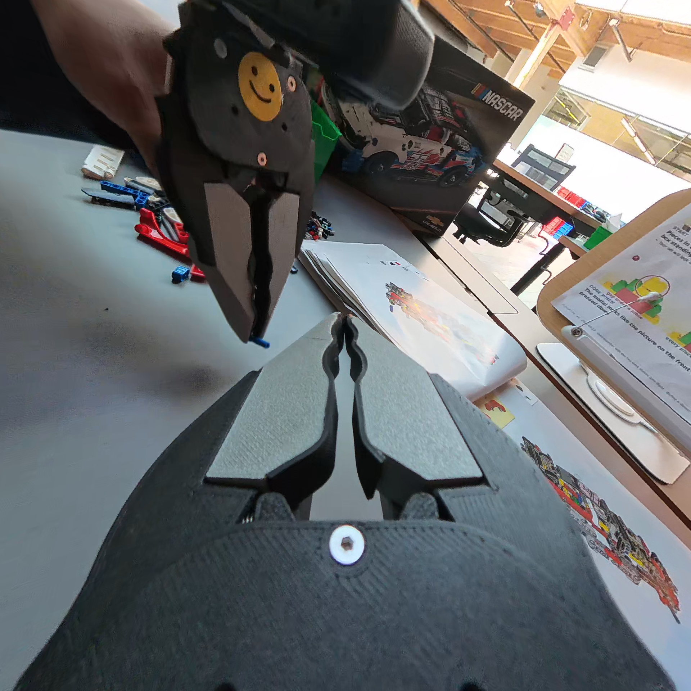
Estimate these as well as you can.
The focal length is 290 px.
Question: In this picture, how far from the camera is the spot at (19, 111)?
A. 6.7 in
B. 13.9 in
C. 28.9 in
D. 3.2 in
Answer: A

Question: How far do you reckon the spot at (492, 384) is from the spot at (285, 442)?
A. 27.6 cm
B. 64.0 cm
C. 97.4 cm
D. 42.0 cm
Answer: A

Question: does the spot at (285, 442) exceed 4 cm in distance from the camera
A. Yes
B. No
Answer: A

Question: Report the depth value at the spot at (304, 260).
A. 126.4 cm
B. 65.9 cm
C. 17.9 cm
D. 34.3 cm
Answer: D

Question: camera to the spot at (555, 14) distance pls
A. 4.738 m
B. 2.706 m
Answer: A

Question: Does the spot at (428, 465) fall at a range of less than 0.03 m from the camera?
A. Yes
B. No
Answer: B

